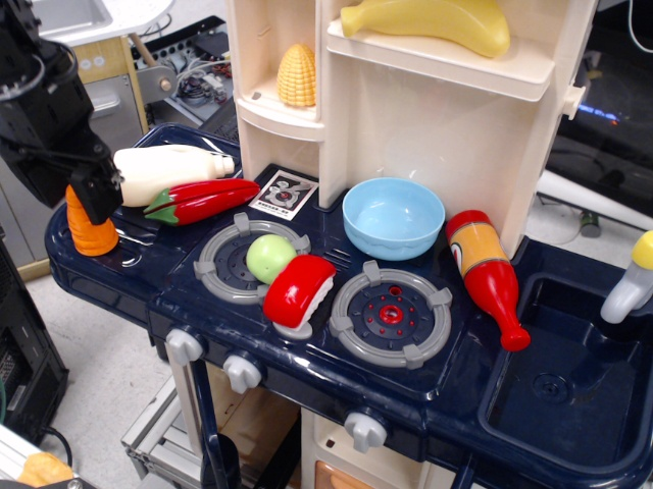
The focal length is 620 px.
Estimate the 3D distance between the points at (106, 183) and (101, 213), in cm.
3.0
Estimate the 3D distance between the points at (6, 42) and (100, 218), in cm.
12.5
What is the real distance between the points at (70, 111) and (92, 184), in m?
0.047
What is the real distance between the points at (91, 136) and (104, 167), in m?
0.022
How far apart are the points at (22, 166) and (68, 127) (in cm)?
5.0
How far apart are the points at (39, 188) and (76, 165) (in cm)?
5.4
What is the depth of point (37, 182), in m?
0.423
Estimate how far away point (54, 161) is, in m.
0.396
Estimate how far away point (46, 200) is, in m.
0.435
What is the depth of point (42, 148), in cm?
37.5
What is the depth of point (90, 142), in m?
0.376
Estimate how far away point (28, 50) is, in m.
0.355
